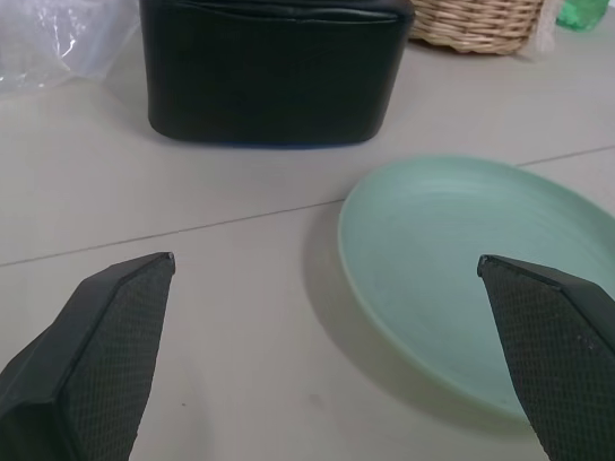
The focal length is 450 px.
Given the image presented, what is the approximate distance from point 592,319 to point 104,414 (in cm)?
7.5

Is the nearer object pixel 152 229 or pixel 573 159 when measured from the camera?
pixel 152 229

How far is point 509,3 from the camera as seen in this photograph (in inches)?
18.93

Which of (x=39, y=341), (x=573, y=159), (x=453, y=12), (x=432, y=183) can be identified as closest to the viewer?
(x=39, y=341)

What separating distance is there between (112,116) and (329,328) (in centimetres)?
25.5

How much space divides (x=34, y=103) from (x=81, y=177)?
114 millimetres

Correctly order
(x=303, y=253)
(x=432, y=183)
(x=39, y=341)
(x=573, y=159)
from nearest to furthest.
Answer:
(x=39, y=341) → (x=303, y=253) → (x=432, y=183) → (x=573, y=159)

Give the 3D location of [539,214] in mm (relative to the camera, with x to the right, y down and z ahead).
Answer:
(158, -11, 310)

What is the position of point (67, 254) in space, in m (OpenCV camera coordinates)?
(-0.136, 0.014, 0.245)

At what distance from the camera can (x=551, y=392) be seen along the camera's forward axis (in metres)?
0.08

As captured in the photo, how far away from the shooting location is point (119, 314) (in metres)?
0.07

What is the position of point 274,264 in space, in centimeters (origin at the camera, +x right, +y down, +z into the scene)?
(-1.9, 2.0, 25.7)

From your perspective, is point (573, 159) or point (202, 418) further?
point (573, 159)

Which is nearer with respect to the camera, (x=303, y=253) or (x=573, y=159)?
(x=303, y=253)

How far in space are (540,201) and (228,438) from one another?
25.9cm

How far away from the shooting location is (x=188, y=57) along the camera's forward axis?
30.1cm

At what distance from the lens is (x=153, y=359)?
0.09 m

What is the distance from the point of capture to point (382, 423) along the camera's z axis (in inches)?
7.62

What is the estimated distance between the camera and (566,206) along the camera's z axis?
30.9cm

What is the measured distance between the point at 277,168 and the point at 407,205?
0.323 ft

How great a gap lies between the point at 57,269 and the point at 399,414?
192 millimetres

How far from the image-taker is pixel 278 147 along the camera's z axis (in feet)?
1.16

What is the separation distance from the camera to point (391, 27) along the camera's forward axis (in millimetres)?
308
